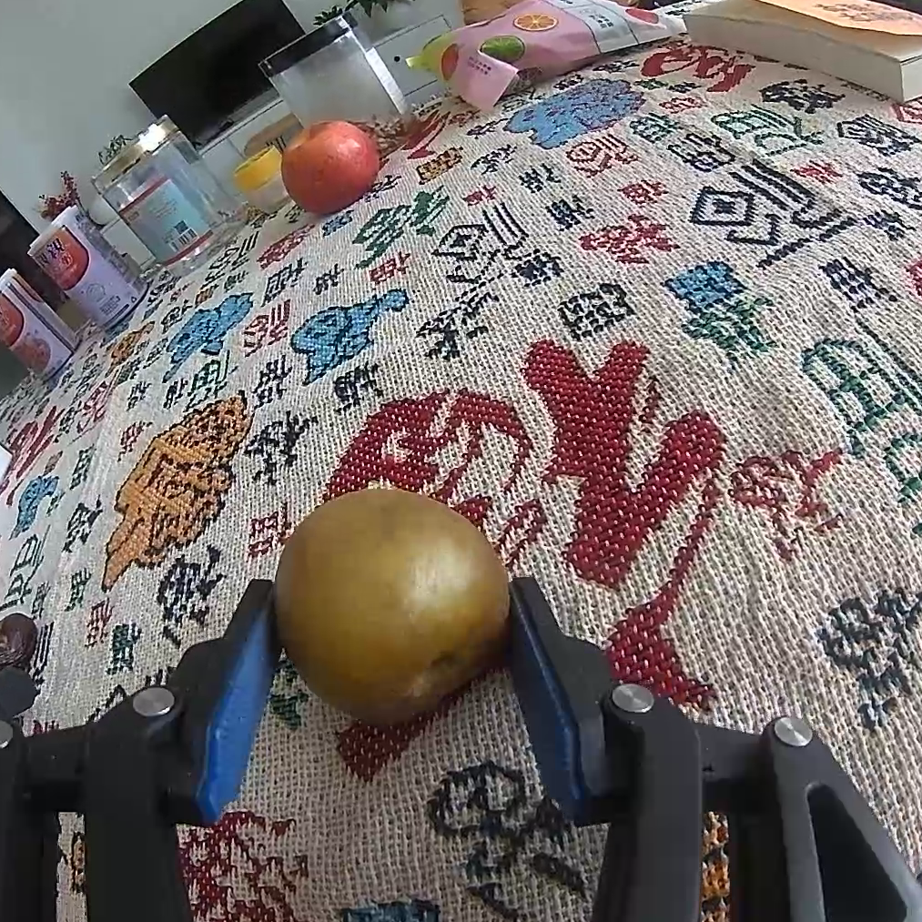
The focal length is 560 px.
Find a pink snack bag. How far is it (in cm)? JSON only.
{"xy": [549, 38], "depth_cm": 31.1}
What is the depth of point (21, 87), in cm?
206.3
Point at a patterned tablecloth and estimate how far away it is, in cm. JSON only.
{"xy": [790, 298], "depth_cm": 12.9}
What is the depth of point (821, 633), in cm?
8.3
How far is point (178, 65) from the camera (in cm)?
216.6
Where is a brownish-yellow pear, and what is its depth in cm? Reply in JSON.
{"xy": [391, 602], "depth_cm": 9.9}
